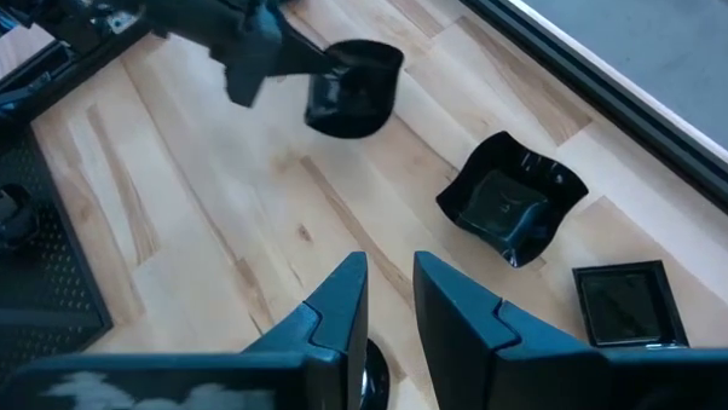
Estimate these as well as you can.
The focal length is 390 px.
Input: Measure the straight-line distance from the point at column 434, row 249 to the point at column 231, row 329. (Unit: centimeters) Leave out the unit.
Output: 19.9
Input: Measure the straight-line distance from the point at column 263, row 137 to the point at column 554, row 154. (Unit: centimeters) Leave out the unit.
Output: 28.7
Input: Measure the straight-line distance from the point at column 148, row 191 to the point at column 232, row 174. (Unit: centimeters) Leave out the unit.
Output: 10.3
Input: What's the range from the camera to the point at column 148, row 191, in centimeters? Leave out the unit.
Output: 43.2
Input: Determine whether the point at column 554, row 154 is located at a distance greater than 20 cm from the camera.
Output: yes
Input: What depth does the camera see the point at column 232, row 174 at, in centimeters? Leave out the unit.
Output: 41.4
